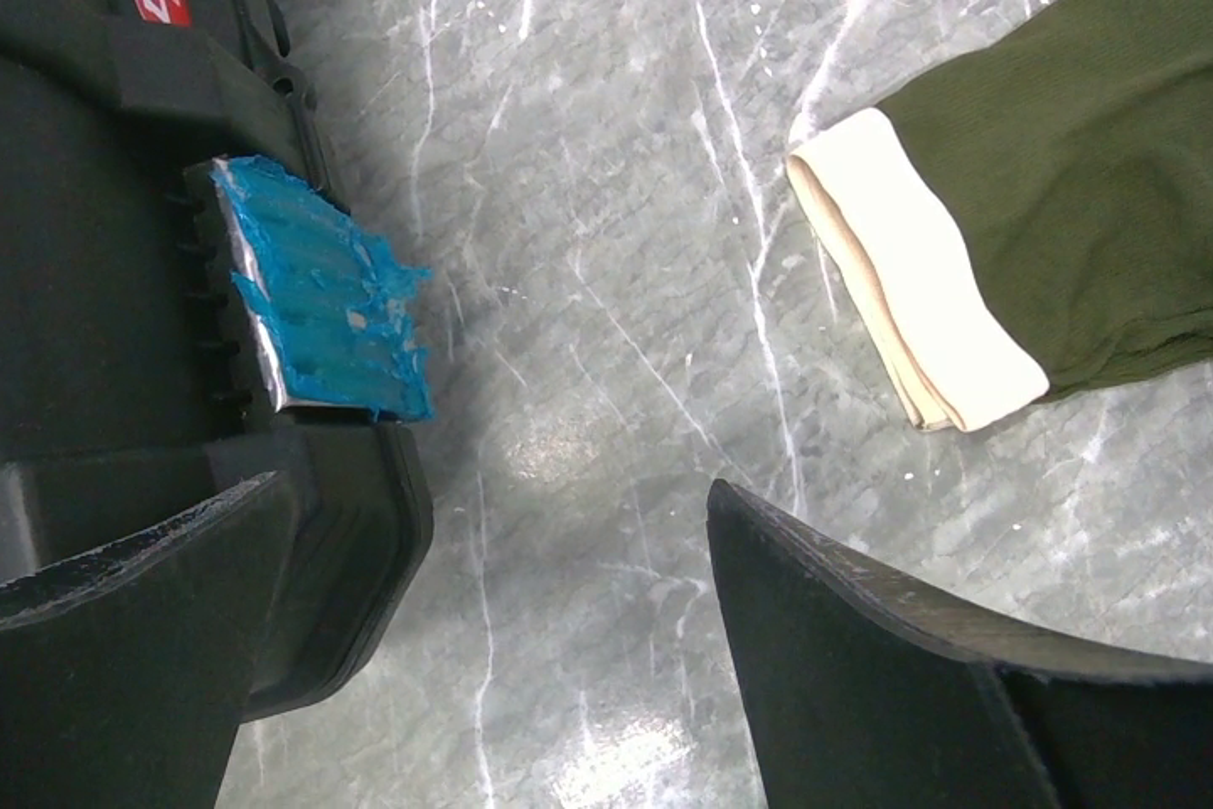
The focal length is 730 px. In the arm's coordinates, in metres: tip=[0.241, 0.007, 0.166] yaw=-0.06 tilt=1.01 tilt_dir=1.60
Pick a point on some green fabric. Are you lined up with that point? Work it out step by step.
Green fabric: pixel (1072, 130)
Going straight down, the gripper lands at: (562, 495)
Gap right in the image ≈ 0.196 m
Gap up in the image ≈ 0.141 m
Image right, in the arm's axes = (cos(yaw), sin(yaw)) = (cos(-0.06), sin(-0.06)) = (0.998, -0.060)
Image up, in the arm's axes = (-sin(yaw), cos(yaw)) = (0.060, 0.998)
Move = gap right × image right + gap up × image up = 0.196 × (0.998, -0.060) + 0.141 × (0.060, 0.998) = (0.204, 0.129) m
New position = tip + move = (0.241, 0.007) + (0.204, 0.129) = (0.445, 0.136) m
Distance to move = √(0.204² + 0.129²) = 0.241 m
Lined up (within 0.02 m)? 0.241 ≥ 0.02, so no
